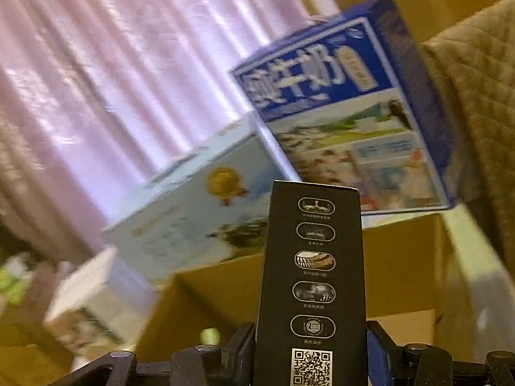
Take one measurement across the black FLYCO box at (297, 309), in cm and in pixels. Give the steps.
Actual span ≈ 3.5 cm
Endpoints: (259, 309), (365, 309)
Span in the image = 365 − 259 = 106 px
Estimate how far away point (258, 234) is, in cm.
56.3
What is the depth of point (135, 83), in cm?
127.7
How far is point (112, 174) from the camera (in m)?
1.489
